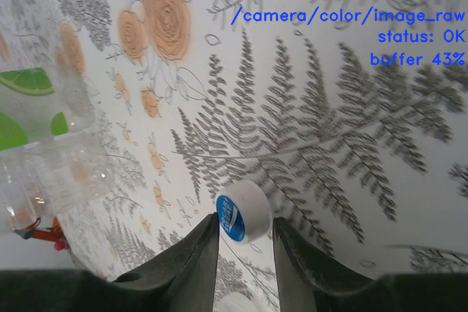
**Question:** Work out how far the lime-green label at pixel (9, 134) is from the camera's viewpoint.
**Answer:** The lime-green label at pixel (9, 134) is at a depth of 23.1cm.

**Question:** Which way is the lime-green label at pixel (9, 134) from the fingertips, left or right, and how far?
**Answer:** The left-right offset of the lime-green label at pixel (9, 134) with respect to the end effector is 18.2cm to the left.

